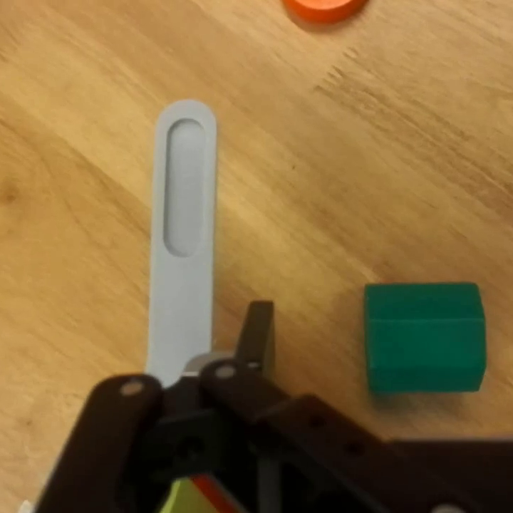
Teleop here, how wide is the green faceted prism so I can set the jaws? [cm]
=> 3.8 centimeters
